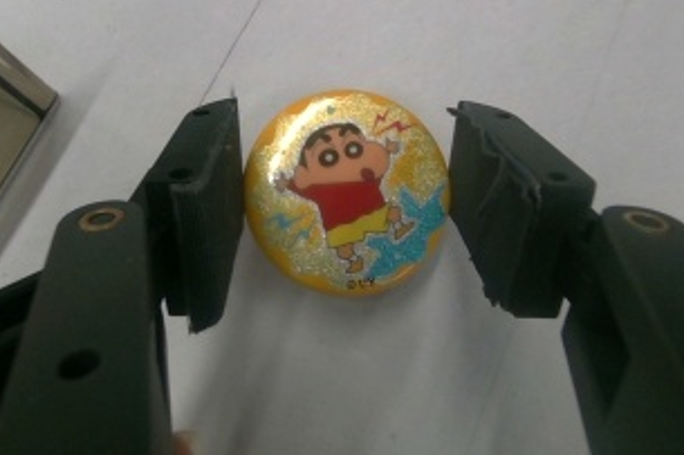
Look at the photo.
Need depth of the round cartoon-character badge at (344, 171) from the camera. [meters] 0.095
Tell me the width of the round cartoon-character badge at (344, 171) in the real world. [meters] 0.041
